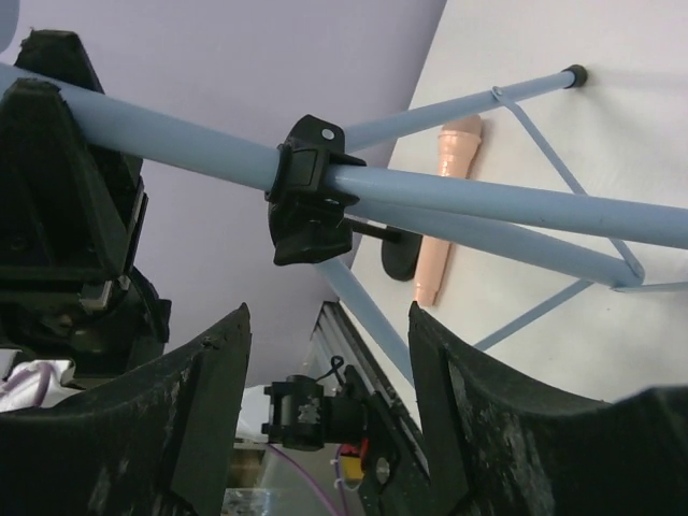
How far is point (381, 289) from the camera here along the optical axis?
2.117ft

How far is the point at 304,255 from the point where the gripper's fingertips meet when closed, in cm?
4.3

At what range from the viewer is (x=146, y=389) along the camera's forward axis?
0.077 meters

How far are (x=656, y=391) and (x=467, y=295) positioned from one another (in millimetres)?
444

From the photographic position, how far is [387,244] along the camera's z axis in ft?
2.023

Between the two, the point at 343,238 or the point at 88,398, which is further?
the point at 343,238

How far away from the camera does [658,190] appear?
0.300m

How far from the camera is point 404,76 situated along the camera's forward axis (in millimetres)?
731

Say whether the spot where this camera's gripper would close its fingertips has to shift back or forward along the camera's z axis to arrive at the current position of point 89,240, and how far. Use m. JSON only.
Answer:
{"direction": "forward", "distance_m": 0.030}

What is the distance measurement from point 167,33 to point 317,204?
59.2cm

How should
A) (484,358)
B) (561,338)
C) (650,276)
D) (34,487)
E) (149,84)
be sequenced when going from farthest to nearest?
(149,84) → (561,338) → (650,276) → (484,358) → (34,487)

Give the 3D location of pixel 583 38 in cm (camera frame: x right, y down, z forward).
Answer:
(22.1, -20.8, 39.1)

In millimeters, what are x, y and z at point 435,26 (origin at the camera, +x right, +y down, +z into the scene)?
(152, -400, 715)

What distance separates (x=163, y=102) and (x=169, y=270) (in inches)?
10.90

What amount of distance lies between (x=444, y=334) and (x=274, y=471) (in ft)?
2.943

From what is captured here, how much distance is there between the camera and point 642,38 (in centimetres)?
33.6

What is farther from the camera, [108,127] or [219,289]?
[219,289]

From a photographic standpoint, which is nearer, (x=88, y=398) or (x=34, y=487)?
(x=34, y=487)

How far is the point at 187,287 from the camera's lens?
755 millimetres

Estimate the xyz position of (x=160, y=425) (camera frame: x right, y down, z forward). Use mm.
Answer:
(-33, 29, 75)

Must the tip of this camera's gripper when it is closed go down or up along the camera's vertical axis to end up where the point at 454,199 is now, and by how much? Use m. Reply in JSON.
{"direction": "up", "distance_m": 0.042}

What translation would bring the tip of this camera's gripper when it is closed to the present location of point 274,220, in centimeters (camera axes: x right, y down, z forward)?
(-2.5, -3.7, 3.5)

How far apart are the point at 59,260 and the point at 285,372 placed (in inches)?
29.33

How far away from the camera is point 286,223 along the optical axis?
7.11 inches

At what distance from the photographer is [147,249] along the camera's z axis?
27.96 inches

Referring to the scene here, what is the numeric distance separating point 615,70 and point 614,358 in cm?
23.9

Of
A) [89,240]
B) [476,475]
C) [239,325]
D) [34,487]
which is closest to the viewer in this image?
[34,487]
